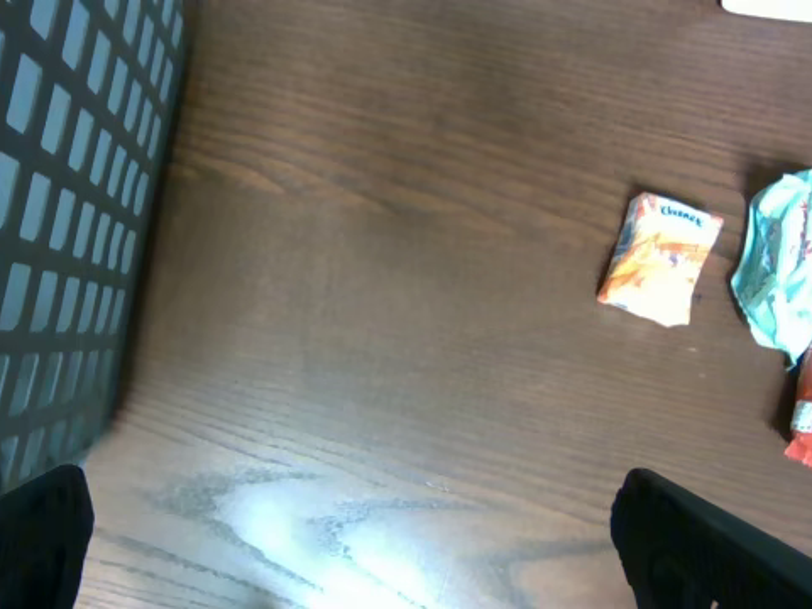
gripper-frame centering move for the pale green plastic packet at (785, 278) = right by 26.4 centimetres, then down by 5.7 centimetres
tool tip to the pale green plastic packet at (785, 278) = 35.5 centimetres
